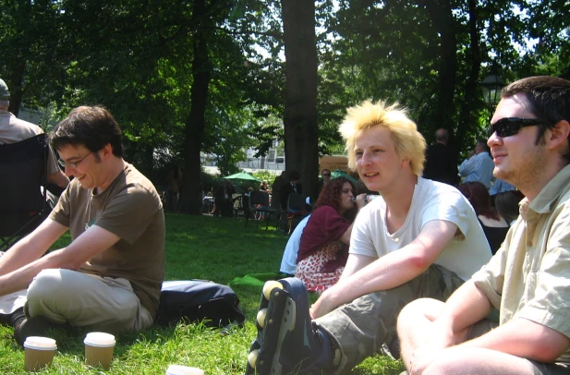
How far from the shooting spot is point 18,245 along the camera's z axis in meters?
4.22

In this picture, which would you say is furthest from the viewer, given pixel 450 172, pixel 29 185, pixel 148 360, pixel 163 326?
pixel 450 172

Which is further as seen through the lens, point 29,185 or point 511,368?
point 29,185

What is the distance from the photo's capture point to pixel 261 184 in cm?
3638

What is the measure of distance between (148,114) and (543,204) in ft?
48.4

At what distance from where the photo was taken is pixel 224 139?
4607 centimetres

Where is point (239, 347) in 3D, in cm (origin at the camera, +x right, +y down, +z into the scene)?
(-25, 89, 379)

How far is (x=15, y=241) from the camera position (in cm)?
629

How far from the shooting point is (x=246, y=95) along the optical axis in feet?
65.9

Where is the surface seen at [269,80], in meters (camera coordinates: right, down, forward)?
(-0.46, -3.12, 19.82)

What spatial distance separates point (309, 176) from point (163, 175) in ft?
65.5

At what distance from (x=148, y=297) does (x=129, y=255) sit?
12.6 inches

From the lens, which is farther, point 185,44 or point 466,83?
point 185,44

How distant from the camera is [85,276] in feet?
12.3

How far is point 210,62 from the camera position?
1900 centimetres

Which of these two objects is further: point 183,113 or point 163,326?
point 183,113

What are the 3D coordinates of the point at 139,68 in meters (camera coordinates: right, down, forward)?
(-3.45, -2.83, 16.14)

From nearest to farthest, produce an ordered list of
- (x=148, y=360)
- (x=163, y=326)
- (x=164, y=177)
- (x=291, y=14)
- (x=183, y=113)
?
(x=148, y=360), (x=163, y=326), (x=291, y=14), (x=183, y=113), (x=164, y=177)

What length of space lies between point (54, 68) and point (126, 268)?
14.0 metres

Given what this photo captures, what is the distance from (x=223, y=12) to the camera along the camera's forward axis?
18.0 m

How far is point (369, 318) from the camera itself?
324 centimetres

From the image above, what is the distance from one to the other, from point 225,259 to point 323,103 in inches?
515

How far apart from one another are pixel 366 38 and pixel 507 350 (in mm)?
14208
